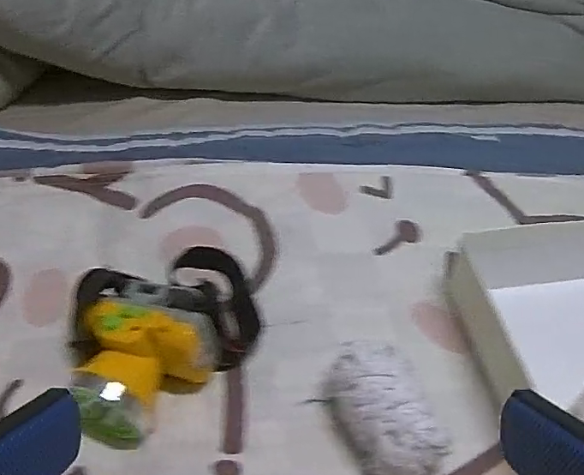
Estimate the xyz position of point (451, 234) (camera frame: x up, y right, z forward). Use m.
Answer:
(0.002, 0.117, 0.462)

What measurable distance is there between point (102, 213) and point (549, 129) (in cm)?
44.5

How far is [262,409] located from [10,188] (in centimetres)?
26.4

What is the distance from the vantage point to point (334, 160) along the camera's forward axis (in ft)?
1.660

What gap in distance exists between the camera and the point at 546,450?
4.45 inches

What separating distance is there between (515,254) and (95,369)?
0.284 meters

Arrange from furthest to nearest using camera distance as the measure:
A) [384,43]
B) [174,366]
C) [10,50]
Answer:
[384,43] > [10,50] > [174,366]

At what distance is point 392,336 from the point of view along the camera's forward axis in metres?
0.399

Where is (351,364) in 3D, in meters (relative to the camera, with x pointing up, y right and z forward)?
(-0.068, 0.032, 0.336)

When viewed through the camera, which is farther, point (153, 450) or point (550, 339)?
point (550, 339)

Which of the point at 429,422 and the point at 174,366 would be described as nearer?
the point at 429,422

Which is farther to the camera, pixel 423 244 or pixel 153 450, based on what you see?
pixel 423 244

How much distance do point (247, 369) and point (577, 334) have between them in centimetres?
22.5

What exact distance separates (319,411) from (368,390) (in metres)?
0.045

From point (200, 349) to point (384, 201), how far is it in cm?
19.2

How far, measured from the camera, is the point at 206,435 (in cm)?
33.8

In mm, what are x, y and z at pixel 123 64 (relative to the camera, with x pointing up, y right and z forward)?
(169, -165, 599)

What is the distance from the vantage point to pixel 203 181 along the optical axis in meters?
0.467

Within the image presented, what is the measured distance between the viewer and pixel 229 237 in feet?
1.444

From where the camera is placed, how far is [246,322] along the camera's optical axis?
15.19 inches

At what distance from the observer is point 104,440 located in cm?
33.2

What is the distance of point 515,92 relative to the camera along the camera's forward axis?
67.0 centimetres

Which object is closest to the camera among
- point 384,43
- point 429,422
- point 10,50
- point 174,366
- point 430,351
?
point 429,422
